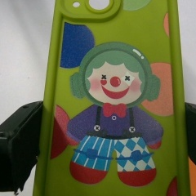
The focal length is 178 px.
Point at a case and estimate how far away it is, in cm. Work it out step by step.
Pixel: (114, 107)
Edge pixels: (44, 98), (183, 98)
Size in pixels = 183 − 44 = 139 px
Physical size ≈ 6.6 cm
Depth = focal length × physical size ÷ size in pixels = 178 × 6.6 ÷ 139 = 8.5 cm
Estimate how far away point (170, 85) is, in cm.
8.6
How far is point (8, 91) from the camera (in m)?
0.191
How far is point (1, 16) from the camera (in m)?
0.224
